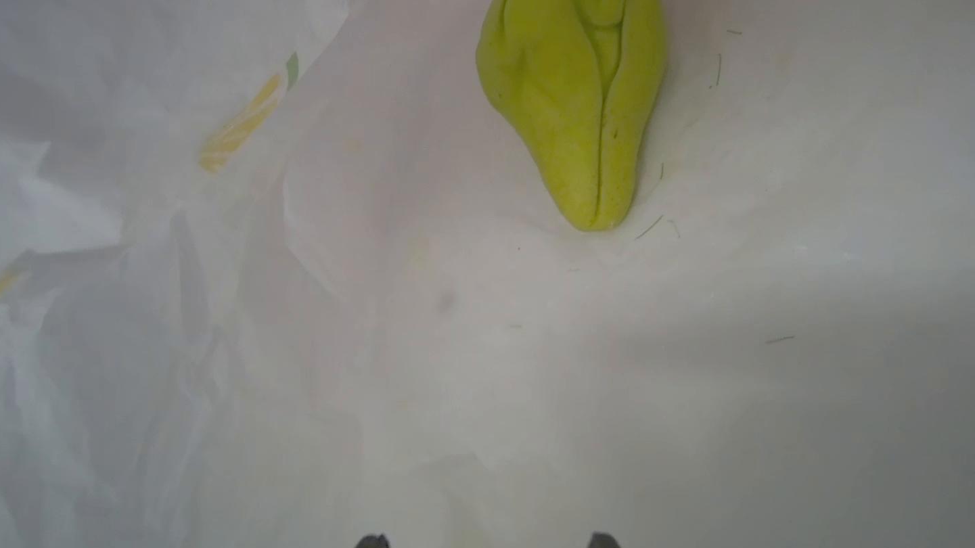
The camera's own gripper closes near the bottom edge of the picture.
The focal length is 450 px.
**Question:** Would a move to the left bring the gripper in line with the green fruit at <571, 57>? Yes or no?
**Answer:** no

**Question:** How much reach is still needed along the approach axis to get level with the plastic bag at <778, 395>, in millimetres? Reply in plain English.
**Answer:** The along-axis distance from the fingertips to the plastic bag at <778, 395> works out to 29 millimetres.

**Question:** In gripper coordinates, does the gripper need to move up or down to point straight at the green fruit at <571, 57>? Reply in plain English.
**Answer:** In the gripper's frame, pointing straight at the green fruit at <571, 57> requires the gripper to move up.

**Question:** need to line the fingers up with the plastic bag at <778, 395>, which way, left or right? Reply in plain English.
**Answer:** The plastic bag at <778, 395> is positioned to the gripper's right.

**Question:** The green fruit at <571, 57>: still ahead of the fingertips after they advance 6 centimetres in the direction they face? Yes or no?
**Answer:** yes

